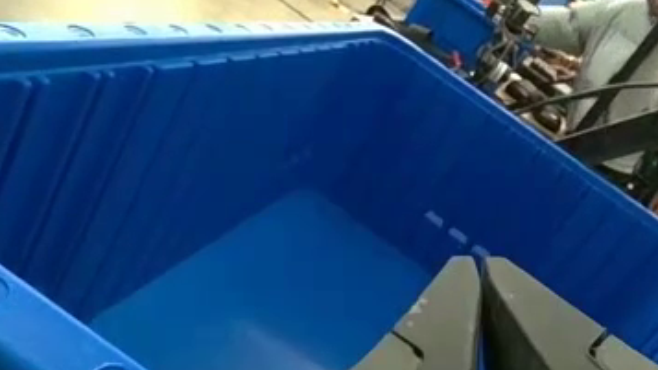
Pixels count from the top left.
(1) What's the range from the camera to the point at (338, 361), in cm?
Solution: approx. 48.0 centimetres
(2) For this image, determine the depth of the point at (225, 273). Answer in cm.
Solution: approx. 50.3 centimetres
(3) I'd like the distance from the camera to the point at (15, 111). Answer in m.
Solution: approx. 0.231 metres
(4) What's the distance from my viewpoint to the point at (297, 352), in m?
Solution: approx. 0.466 metres
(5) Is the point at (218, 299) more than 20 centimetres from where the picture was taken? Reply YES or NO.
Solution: YES
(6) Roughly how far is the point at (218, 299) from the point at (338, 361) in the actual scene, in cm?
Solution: approx. 10.5 centimetres
